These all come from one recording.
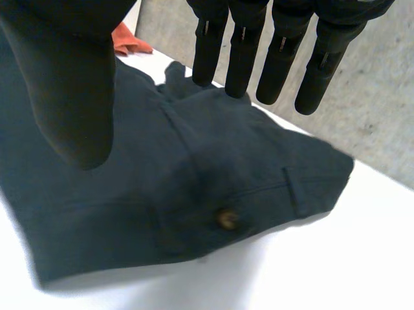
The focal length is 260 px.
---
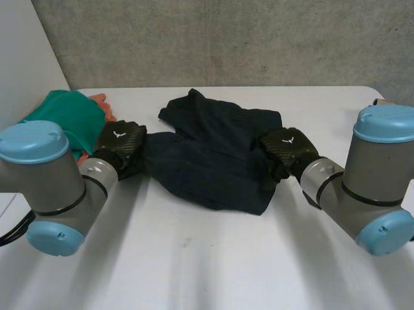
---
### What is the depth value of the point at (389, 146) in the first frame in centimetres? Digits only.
51.6

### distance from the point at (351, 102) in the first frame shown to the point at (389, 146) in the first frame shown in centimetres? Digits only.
11.6

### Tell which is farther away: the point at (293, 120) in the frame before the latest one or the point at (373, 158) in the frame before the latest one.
point at (293, 120) in the frame before the latest one

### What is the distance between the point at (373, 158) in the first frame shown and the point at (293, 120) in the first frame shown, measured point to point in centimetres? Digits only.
18.9

